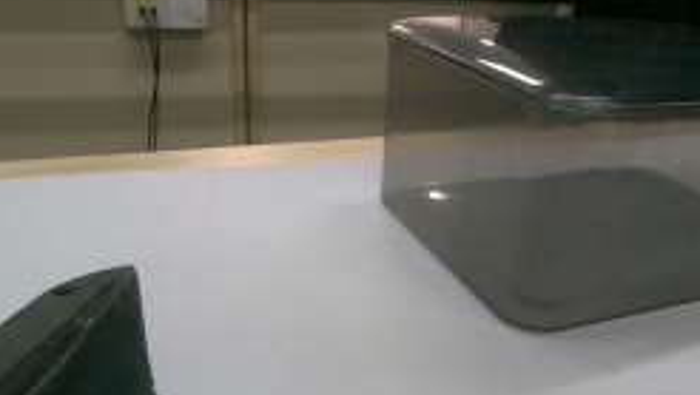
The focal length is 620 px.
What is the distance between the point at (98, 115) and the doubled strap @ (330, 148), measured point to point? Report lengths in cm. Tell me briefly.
I don't see any doubled strap in this image.
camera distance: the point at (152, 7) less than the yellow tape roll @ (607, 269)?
There isn't a yellow tape roll in this view.
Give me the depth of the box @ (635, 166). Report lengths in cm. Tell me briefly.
23 cm, roughly.
